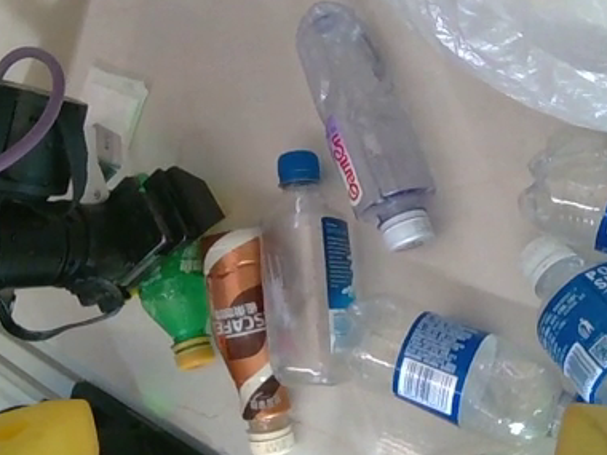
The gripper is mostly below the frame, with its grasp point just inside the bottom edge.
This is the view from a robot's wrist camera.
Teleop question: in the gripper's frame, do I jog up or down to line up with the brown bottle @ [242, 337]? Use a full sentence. In the gripper's own frame, pointing straight at the brown bottle @ [242, 337] requires the gripper to move down.
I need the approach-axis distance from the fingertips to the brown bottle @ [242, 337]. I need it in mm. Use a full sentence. The approach-axis offset between the TCP and the brown bottle @ [242, 337] is 280 mm.
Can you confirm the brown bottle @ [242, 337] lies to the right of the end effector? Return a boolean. False
